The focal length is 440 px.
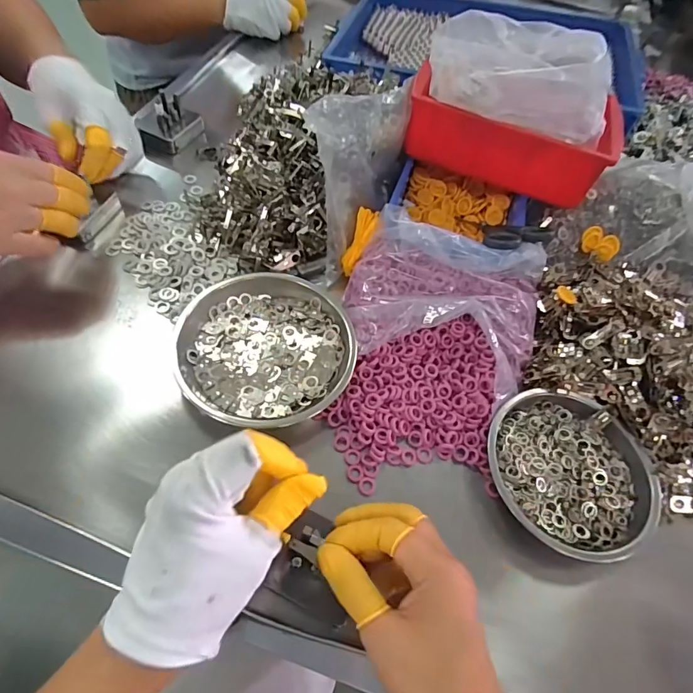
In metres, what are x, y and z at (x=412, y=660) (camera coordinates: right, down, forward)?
(0.033, 0.158, 0.221)

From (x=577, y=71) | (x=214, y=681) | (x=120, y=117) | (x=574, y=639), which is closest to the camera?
(x=577, y=71)

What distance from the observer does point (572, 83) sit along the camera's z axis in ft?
1.140

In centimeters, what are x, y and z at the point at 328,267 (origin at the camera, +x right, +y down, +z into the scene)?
(-1.8, -7.7, 43.2)

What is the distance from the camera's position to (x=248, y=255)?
0.439 meters

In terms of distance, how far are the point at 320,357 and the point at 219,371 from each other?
86mm

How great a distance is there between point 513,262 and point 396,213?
0.373ft

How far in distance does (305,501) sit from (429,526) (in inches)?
3.21

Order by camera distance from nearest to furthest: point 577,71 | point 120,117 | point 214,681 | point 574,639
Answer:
point 577,71 < point 214,681 < point 120,117 < point 574,639

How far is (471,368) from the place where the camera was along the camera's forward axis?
1.280 feet

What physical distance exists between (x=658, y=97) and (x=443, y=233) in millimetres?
549

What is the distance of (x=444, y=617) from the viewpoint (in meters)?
0.228

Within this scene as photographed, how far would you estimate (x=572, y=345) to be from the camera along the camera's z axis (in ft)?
1.281

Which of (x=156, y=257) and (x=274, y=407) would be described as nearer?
(x=274, y=407)

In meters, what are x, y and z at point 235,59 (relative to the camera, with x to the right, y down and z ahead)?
(-0.169, -0.437, 0.671)

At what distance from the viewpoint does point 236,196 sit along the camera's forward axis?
453 mm

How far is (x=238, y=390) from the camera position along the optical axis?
36.1 cm

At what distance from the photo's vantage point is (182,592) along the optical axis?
216 mm

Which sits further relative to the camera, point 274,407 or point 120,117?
point 120,117

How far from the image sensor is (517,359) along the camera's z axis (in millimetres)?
382

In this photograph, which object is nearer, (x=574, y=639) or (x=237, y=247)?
(x=237, y=247)

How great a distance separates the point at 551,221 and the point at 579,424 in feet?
0.708

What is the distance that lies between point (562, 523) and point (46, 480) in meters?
0.493
